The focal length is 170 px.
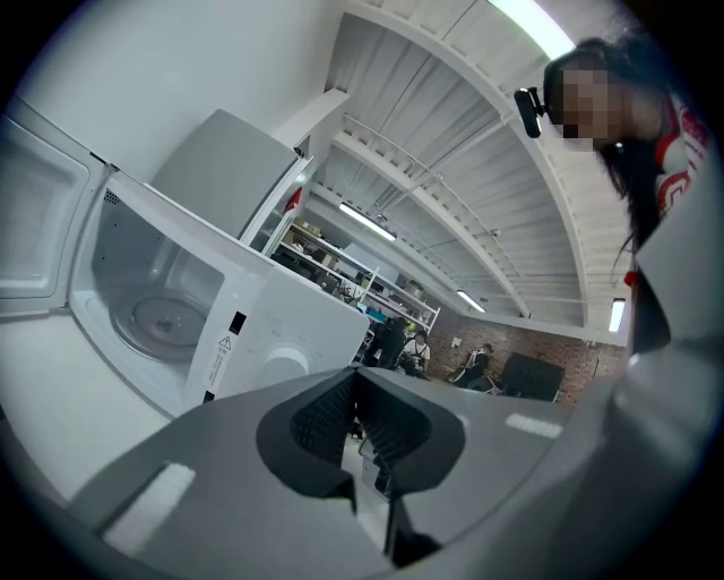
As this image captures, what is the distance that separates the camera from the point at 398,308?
3251mm

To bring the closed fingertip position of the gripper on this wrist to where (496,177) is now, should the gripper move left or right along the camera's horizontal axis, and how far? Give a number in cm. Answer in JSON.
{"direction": "right", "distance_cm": 129.8}

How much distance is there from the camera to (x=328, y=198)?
2926 millimetres

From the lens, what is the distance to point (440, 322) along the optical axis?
4121 millimetres

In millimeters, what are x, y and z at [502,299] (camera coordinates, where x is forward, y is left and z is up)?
(2996, -2961, -240)

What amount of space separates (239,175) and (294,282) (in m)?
0.667

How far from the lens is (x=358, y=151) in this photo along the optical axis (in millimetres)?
1654

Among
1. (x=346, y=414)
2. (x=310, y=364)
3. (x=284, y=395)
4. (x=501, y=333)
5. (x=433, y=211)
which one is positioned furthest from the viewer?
(x=501, y=333)

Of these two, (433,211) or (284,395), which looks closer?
(284,395)

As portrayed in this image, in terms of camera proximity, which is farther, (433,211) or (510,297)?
(510,297)

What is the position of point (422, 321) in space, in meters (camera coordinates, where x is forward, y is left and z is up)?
(3.356, -1.243, -0.675)

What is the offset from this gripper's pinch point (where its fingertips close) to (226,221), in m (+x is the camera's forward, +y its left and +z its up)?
(0.372, 0.476, 0.286)

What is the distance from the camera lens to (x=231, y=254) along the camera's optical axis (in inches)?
5.01

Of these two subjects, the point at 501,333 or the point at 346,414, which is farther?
the point at 501,333

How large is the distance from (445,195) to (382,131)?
1.024 m

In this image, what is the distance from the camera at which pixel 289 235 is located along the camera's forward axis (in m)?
2.702

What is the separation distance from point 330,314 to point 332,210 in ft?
11.572

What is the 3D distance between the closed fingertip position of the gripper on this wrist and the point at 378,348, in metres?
2.352

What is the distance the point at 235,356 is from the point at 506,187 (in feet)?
7.184

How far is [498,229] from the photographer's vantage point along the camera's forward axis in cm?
179.6

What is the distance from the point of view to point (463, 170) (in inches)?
54.68

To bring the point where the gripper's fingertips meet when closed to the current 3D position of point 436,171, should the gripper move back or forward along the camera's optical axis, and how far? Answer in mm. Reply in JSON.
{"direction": "forward", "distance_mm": 1309}

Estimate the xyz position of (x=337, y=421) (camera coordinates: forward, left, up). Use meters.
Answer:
(0.085, 0.014, -0.078)

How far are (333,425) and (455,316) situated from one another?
4.572 m

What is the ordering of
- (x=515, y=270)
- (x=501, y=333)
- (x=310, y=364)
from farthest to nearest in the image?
(x=501, y=333) → (x=515, y=270) → (x=310, y=364)

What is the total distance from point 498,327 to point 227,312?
4.471 m

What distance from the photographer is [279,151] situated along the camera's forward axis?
51.9cm
